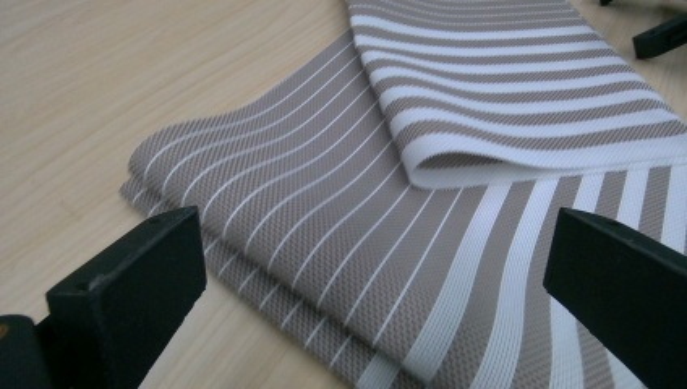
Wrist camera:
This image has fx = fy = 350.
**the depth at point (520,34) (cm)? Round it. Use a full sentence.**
The range from the camera to point (520,34) is 30 centimetres.

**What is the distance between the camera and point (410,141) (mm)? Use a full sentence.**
The distance between the lens and point (410,141) is 198 millimetres.

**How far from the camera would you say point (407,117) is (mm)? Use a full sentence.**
From the lens, point (407,117) is about 209 millimetres away.

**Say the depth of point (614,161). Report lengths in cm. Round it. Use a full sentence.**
Seen from the camera, point (614,161) lies at a depth of 22 centimetres.

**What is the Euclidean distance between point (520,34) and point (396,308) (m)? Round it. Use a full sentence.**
The distance of point (520,34) from point (396,308) is about 0.28 metres.

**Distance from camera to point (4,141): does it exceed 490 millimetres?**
No

